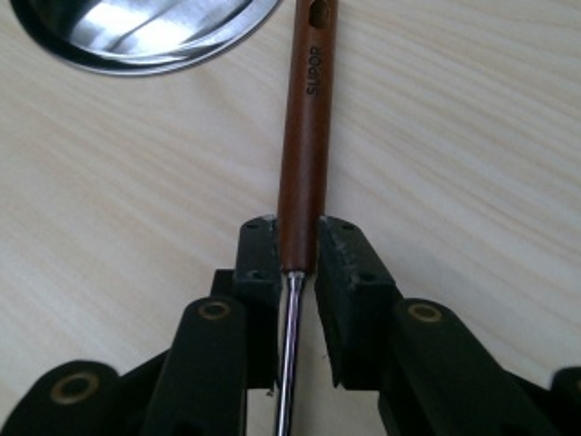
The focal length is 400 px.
farther from camera: pixel (293, 271) or pixel (576, 347)? Pixel (576, 347).
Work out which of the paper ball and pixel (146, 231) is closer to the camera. Can't see any paper ball.
The thin polished metal shank or pixel (563, 258): which one is farther away from the camera? Pixel (563, 258).
